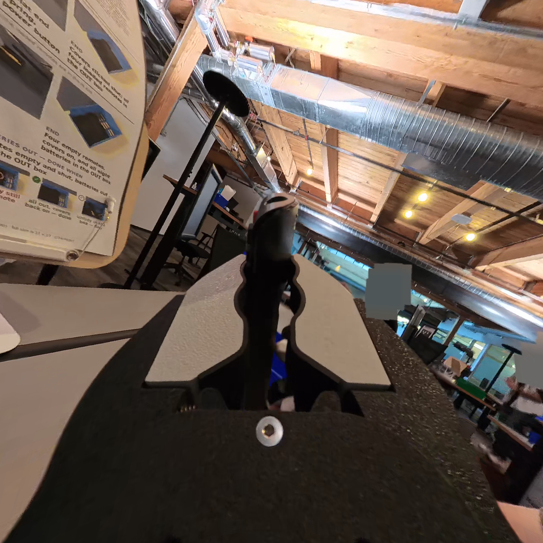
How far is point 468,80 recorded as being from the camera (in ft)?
5.760

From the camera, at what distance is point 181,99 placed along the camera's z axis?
4583mm

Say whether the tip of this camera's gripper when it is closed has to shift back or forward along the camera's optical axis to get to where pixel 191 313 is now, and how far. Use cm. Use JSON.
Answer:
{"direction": "back", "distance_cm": 6.0}

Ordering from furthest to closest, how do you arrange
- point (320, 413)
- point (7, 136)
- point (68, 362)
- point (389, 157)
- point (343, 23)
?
point (389, 157)
point (343, 23)
point (68, 362)
point (7, 136)
point (320, 413)

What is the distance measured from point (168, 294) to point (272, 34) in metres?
2.935

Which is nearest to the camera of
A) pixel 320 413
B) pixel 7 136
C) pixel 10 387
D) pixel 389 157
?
pixel 320 413

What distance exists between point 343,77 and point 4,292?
391.7 cm

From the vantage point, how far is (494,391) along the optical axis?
492.2 cm

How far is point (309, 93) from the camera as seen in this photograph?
7.940 feet

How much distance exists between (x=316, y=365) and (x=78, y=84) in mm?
372

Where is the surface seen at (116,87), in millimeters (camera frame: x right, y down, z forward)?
(-197, -234, 289)

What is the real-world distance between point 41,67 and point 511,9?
113.12 inches

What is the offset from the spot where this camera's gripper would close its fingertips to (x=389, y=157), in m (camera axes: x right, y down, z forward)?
(2.022, -1.931, 3.746)

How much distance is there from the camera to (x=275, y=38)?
7.546ft

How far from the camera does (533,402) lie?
332.1cm

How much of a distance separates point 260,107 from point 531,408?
6.493 metres

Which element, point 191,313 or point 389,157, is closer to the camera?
point 191,313

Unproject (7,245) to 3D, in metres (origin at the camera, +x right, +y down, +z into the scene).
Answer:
(-0.236, -0.023, 0.203)

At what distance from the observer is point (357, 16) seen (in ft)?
6.214

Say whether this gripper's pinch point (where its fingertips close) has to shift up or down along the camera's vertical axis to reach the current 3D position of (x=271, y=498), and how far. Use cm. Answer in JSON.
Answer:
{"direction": "down", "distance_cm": 4.8}

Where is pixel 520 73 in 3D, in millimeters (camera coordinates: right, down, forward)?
(1714, -1364, 1566)

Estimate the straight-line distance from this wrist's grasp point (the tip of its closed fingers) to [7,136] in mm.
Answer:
272

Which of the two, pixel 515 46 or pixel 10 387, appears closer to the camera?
pixel 10 387

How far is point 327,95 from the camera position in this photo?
2354 millimetres

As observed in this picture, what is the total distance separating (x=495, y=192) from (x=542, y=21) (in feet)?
5.940

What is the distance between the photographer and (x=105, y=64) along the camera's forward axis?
27.5cm
